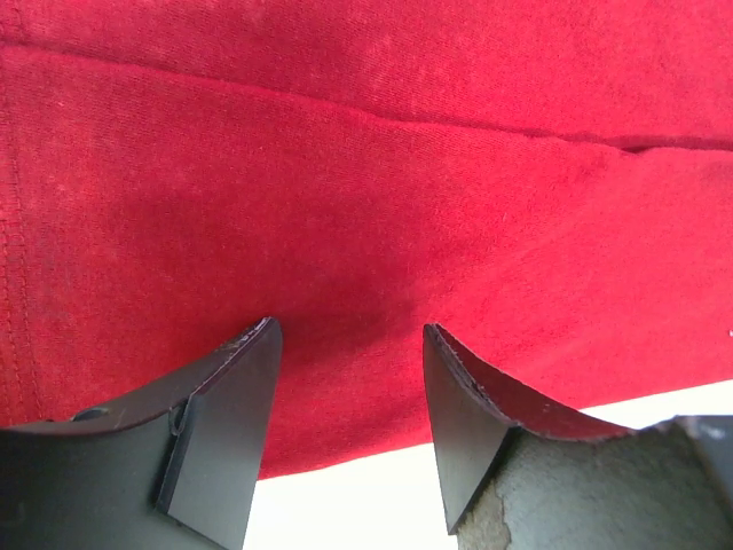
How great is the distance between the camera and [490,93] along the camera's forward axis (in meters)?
0.145

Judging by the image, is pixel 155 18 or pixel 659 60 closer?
pixel 155 18

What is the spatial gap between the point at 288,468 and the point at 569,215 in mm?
145

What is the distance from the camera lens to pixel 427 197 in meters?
0.151

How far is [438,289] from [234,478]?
94mm

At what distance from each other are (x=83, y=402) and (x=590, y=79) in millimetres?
197

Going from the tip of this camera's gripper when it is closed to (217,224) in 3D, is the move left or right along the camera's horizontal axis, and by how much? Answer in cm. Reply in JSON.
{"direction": "left", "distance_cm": 3.8}

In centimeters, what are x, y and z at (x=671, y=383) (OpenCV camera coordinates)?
(16.9, 5.7, 24.4)

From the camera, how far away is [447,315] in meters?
0.172

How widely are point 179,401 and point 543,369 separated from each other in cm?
16.8

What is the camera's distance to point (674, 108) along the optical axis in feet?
0.573

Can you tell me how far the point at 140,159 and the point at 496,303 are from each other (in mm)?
132

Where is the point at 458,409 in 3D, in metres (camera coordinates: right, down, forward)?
(0.019, 0.026, 0.092)

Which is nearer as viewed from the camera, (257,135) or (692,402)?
(257,135)

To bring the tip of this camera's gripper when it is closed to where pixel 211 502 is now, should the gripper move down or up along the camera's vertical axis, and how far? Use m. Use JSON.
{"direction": "down", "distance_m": 0.027}

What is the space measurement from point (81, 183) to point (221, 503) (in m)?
0.085

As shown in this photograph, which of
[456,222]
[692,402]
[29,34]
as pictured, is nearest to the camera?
[29,34]

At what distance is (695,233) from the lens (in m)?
0.206

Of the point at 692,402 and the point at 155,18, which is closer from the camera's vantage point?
the point at 155,18

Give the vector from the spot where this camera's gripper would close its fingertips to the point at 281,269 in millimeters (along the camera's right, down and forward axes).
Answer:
(-21, -20, -7)

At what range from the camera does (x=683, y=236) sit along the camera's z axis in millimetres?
203

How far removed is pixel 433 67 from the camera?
0.135m

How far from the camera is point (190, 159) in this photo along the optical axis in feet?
0.396

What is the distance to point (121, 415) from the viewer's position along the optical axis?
2.85 inches

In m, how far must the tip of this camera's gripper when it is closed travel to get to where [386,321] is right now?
0.020

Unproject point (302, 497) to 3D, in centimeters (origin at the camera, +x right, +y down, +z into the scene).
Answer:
(-2.5, 8.9, 18.4)

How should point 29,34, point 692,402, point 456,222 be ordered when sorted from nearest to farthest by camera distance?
point 29,34 < point 456,222 < point 692,402
